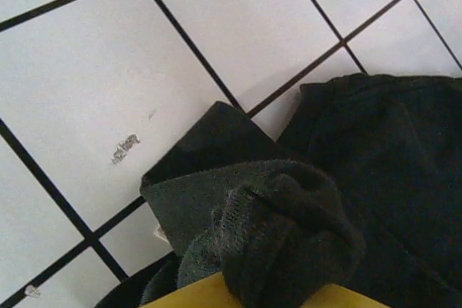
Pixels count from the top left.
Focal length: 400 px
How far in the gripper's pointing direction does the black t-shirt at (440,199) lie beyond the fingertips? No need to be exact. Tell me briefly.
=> Approx. 15cm.
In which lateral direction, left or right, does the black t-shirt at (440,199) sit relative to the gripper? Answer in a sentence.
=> That's right.
